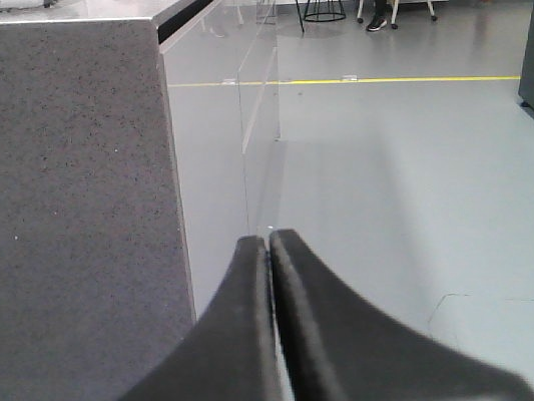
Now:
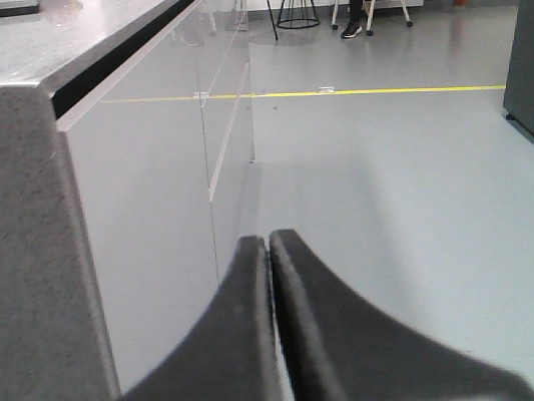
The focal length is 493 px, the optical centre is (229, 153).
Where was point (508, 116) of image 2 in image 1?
[523, 104]
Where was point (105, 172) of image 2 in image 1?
[181, 91]
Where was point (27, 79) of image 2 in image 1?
[143, 16]
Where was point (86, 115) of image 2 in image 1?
[173, 47]
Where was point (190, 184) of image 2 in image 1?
[230, 131]
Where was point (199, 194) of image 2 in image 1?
[236, 142]
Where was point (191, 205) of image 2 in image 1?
[231, 147]
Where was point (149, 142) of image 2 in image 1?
[205, 84]
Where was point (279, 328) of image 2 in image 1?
on the gripper
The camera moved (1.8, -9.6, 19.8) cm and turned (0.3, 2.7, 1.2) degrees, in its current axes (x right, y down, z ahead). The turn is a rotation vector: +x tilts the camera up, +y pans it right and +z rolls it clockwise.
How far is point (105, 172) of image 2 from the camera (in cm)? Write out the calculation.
Match in image 1: (181, 91)
Lens distortion: small
Corrected for the turn = (181, 91) rotated by (-0.3, -2.7, -1.2) degrees = (156, 95)
Shift in y = 95 - 172 = -77 px
Pixels from centre = 95 - 153 = -58 px
Depth = (focal length * move down - pixels from centre * move ahead) / shift = (493 * (-9.6) - (-58) * 19.8) / (-77) = (-4732.8 - (-1148.4)) / (-77) = -3584.4 / (-77) = 46.6 cm
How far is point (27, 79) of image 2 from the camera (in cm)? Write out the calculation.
Match in image 1: (143, 16)
Lens distortion: small
Corrected for the turn = (143, 16) rotated by (-0.3, -2.7, -1.2) degrees = (116, 20)
Shift in x = 116 - 27 = 89 px
Pixels from centre = 116 - 229 = -113 px
Depth = (focal length * move right - pixels from centre * move ahead) / shift = (493 * 1.8 - (-113) * 19.8) / 89 = (887.4 - (-2237.4)) / 89 = 3124.8 / 89 = 35.1 cm
